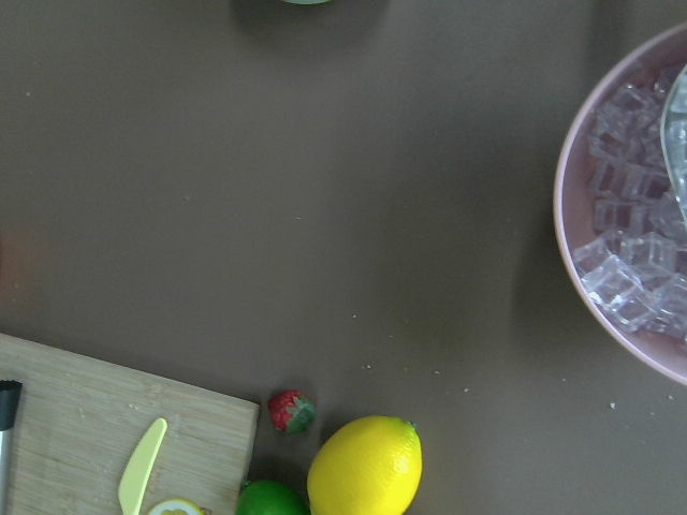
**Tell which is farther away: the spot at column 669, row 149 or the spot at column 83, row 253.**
The more distant is the spot at column 83, row 253.

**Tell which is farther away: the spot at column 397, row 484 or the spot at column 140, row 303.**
The more distant is the spot at column 140, row 303.

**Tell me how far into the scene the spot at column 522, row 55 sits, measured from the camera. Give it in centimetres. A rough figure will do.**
37 cm, roughly.

